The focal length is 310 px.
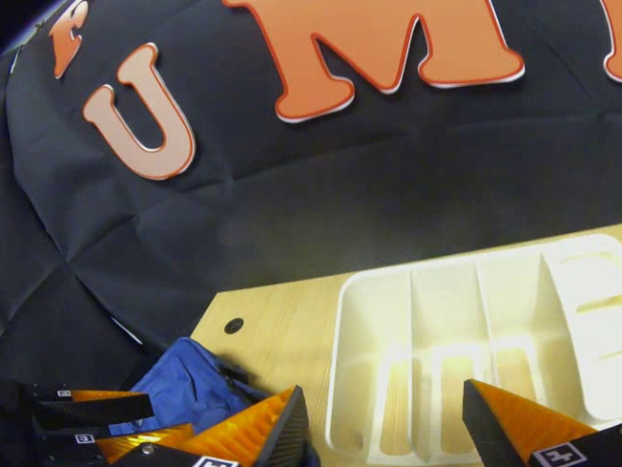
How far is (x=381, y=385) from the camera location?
1.314 feet

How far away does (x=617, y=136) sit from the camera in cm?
29.2

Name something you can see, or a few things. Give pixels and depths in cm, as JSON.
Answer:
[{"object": "schoolbag", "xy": [188, 386], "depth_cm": 43.8}, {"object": "cutlery tray", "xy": [493, 329], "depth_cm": 36.9}]

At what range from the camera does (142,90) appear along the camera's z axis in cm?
44.2

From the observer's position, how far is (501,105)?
1.141 ft

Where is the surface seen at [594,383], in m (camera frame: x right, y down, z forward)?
(0.242, 0.148, 0.149)

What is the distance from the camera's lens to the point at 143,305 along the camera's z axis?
0.875 meters

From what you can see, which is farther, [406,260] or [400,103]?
[406,260]

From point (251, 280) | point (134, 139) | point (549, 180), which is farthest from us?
point (251, 280)

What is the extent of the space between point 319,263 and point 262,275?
0.164 meters

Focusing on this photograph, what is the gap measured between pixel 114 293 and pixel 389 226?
869 millimetres

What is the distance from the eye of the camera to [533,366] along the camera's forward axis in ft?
1.009

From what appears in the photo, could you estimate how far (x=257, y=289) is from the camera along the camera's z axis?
0.783 m

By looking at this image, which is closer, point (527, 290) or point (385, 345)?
point (527, 290)

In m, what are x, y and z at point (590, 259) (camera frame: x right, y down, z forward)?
(0.313, 0.026, 0.239)

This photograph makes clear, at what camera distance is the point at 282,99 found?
1.388 feet

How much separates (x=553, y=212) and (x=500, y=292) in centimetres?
28.3

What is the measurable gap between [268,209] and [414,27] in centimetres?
44.4
